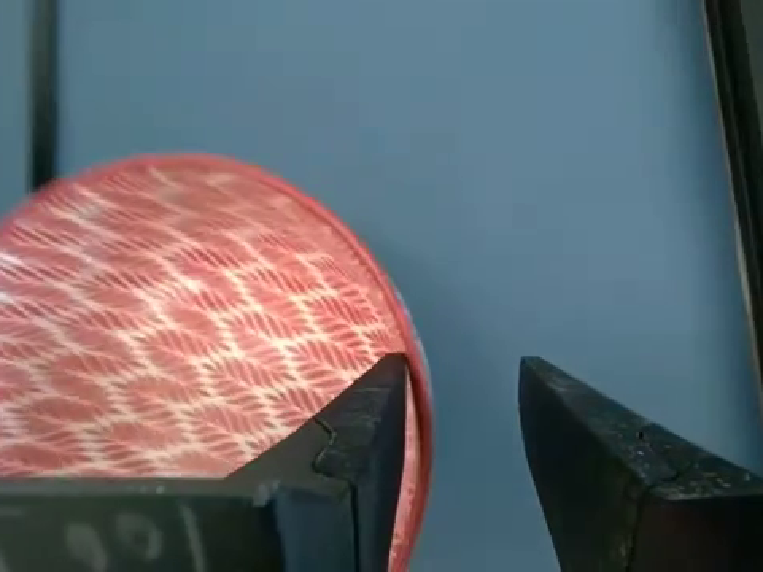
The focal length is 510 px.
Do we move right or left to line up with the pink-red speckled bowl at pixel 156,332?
Left.

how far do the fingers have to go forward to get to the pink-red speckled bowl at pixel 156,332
42 millimeters.

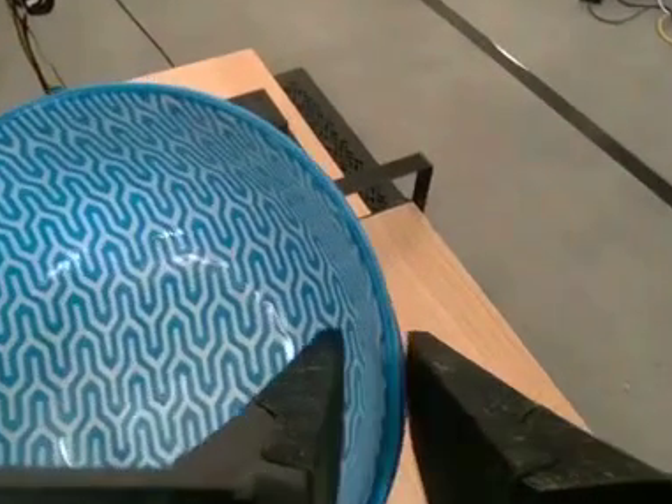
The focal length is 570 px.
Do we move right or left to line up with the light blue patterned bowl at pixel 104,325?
Left.

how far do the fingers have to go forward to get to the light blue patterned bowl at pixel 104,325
34 millimeters.

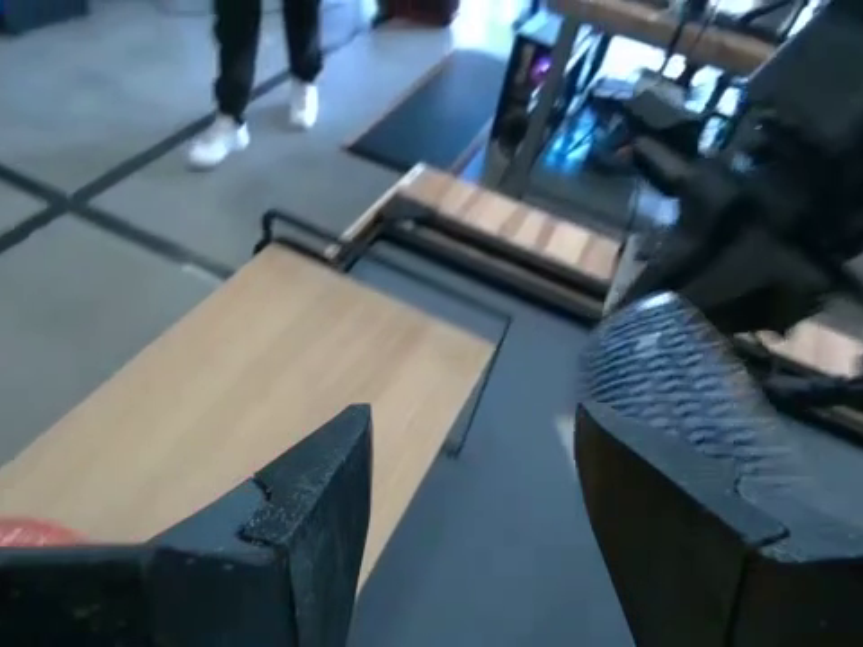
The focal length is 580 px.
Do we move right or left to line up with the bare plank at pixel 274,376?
Left.

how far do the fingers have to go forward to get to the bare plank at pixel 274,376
248 millimeters.

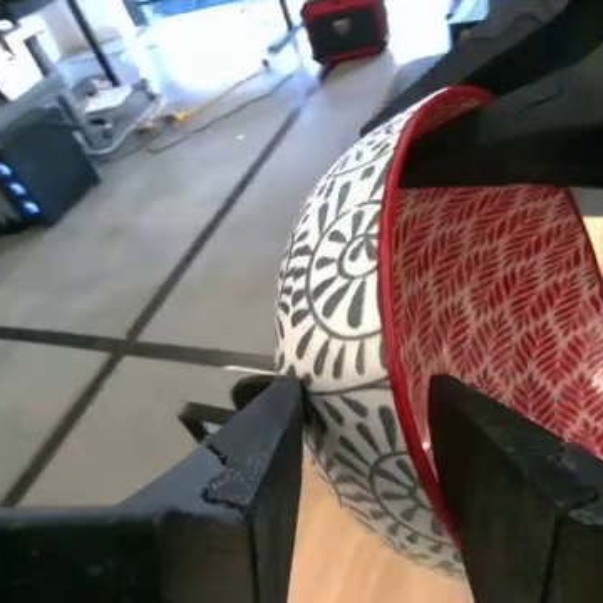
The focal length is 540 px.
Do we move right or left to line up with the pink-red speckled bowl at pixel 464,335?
Right.

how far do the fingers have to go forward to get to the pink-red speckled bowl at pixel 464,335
51 millimeters.

